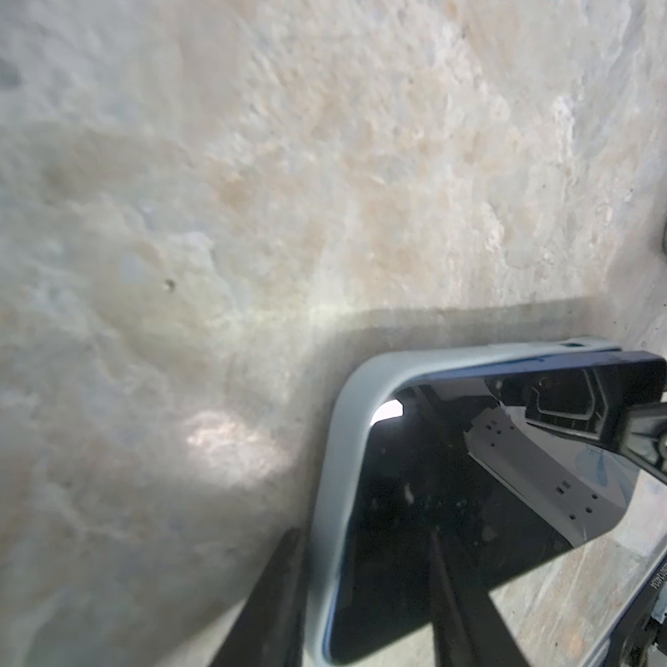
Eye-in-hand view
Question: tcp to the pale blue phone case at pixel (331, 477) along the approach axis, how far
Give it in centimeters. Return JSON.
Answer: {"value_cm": 0.5}

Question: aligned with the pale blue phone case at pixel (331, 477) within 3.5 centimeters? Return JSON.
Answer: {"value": true}

